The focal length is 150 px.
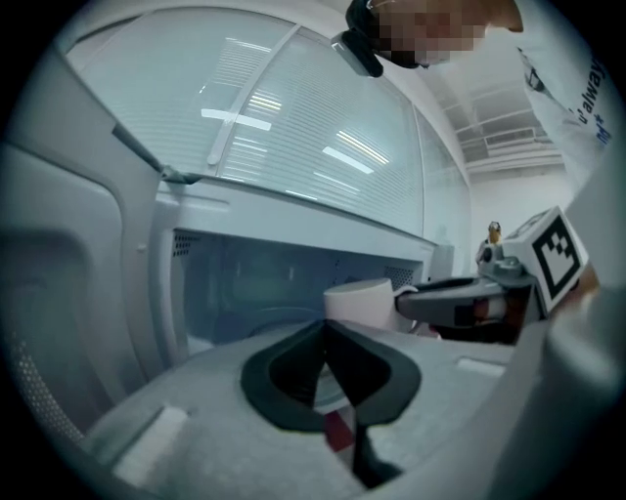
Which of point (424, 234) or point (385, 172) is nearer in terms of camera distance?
point (385, 172)

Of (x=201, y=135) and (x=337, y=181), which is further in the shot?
(x=337, y=181)

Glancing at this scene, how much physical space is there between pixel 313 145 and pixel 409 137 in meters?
0.934

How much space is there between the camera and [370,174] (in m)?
0.650

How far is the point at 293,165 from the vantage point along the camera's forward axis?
47.3 centimetres

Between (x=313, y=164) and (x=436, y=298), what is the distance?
0.553m

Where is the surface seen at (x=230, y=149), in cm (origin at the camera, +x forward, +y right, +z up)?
(37.0, -26.3, 30.9)

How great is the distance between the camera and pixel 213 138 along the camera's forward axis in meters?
0.334

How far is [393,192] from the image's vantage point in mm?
743

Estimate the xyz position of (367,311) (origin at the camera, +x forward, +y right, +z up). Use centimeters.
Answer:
(13.4, 5.1, -6.1)

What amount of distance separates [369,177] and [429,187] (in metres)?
0.793

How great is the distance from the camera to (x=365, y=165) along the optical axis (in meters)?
0.634

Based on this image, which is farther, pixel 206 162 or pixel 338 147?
pixel 338 147

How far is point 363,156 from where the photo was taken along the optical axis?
2.063 feet

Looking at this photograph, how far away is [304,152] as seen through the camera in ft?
1.609

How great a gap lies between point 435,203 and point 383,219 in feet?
2.748

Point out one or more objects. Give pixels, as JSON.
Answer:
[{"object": "cup", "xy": [357, 302]}]

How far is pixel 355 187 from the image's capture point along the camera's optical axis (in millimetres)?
607
